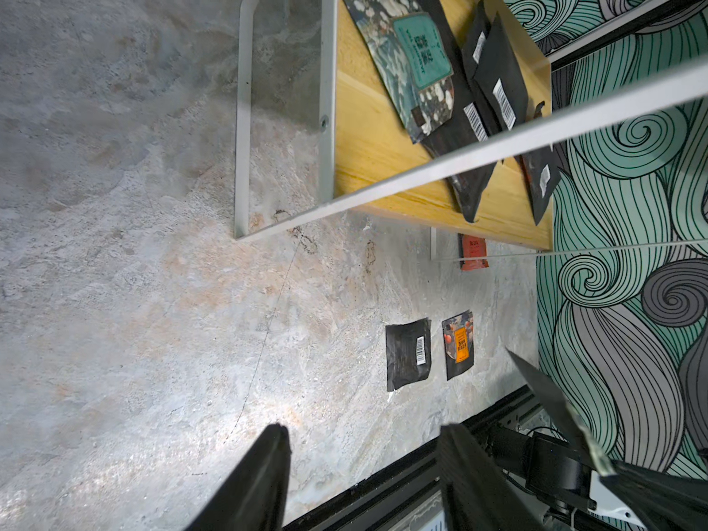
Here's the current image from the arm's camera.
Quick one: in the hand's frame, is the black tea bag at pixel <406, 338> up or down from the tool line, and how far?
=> 17.0 centimetres down
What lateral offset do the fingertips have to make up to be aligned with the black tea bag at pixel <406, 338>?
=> 5.7 centimetres right
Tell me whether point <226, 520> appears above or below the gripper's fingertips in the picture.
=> below
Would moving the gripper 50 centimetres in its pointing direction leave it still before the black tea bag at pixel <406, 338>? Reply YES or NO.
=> NO
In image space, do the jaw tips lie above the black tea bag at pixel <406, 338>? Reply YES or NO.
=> NO
